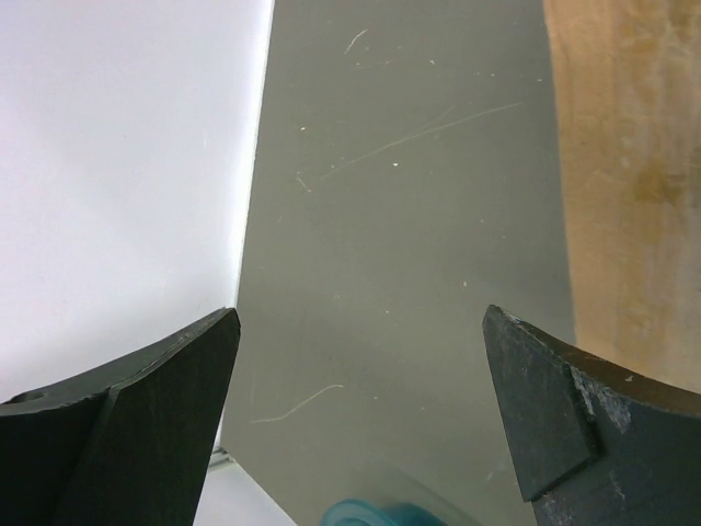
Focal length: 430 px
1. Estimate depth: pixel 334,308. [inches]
22.0 inches
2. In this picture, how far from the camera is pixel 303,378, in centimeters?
60.4 centimeters
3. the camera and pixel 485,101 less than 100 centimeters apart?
yes
